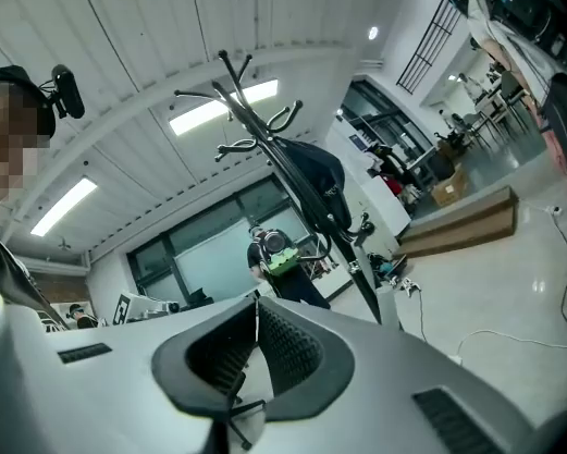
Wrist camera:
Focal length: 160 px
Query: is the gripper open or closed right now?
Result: the dark jaws look open, with a gap between them.
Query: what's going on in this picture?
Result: a tilted wide-angle view past a gripper shows a black coat rack with something dark hanging on it, a few people around, and a bright room with windows and ceiling lights.
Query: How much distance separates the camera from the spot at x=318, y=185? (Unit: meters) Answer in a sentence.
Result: From the lens, the spot at x=318, y=185 is about 0.42 m away.
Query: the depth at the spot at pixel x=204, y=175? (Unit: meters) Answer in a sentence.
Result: The depth of the spot at pixel x=204, y=175 is 2.70 m.
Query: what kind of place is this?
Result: it looks like an indoor workspace or office with a pale, shiny floor and a white ribbed ceiling.
